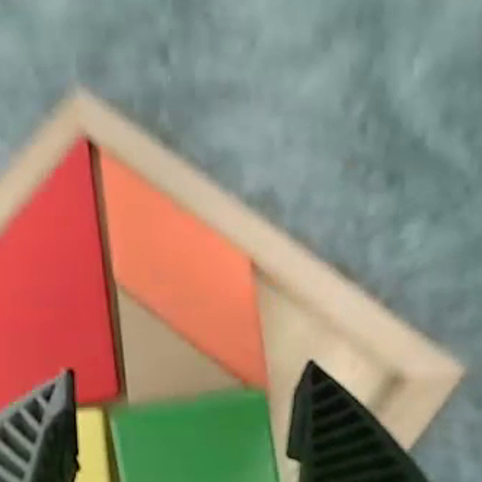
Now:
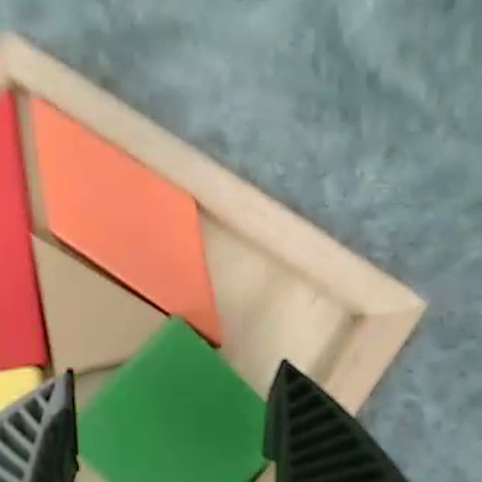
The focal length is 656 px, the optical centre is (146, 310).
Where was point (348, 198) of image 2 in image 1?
[393, 261]
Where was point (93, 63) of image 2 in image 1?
[154, 121]
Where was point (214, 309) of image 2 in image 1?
[264, 363]
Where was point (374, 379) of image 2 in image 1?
[413, 436]
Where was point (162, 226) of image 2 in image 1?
[217, 283]
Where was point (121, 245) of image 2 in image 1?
[178, 299]
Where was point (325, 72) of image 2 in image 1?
[373, 138]
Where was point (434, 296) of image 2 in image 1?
[471, 358]
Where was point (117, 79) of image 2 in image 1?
[176, 138]
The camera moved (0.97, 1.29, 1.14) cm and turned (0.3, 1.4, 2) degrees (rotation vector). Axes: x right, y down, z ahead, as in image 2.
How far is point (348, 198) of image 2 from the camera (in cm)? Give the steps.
In image 1: (393, 261)
Lens distortion: small
Without the rotation = (393, 261) rotated by (-0.3, -1.4, -2) degrees = (373, 257)
Shift in y = 257 - 198 = 59 px
Pixels from centre = 257 - 310 = -53 px
Depth = (focal length · move down - pixels from centre · move ahead) / shift = (656 · 1.29 - (-53) · 1.14) / 59 = (846.24 - (-60.42)) / 59 = 906.66 / 59 = 15.4 cm
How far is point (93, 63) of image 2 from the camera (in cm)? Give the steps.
In image 1: (154, 121)
Lens distortion: small
Without the rotation = (154, 121) rotated by (-0.3, -1.4, -2) degrees = (131, 125)
Shift in y = 125 - 63 = 62 px
Pixels from centre = 125 - 310 = -185 px
Depth = (focal length · move down - pixels from centre · move ahead) / shift = (656 · 1.29 - (-185) · 1.14) / 62 = (846.24 - (-210.9)) / 62 = 1057.14 / 62 = 17.1 cm
